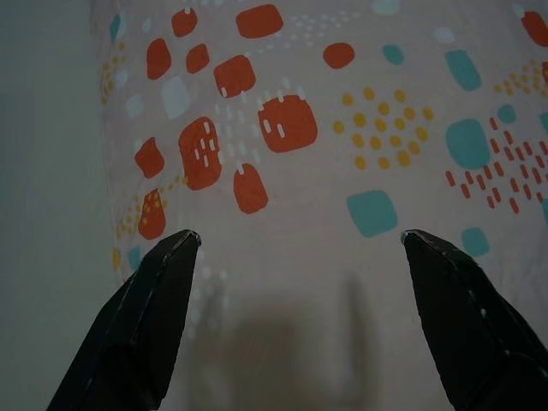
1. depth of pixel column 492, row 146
about 21.5 cm
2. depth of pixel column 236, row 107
about 22.2 cm
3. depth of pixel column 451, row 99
about 21.8 cm
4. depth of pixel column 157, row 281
about 7.8 cm
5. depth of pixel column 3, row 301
about 40.5 cm
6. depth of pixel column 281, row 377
about 19.5 cm
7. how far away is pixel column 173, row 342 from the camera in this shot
about 8.5 cm
